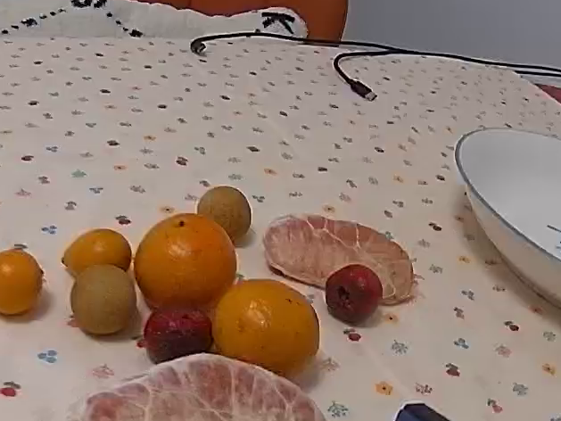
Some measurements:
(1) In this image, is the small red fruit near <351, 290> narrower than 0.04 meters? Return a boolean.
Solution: True
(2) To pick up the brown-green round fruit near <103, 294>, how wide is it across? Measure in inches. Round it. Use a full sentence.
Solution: Width-wise, the brown-green round fruit near <103, 294> comes in at 1 inch.
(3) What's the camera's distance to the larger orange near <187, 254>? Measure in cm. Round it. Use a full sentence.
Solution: The camera is separated from the larger orange near <187, 254> by 25 centimeters.
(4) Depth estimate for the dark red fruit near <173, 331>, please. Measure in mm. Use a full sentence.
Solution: The dark red fruit near <173, 331> has a depth from the camera of 235 millimeters.
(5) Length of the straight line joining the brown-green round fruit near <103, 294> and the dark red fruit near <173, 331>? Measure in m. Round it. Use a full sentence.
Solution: The actual distance between the brown-green round fruit near <103, 294> and the dark red fruit near <173, 331> is close to 0.03 meters.
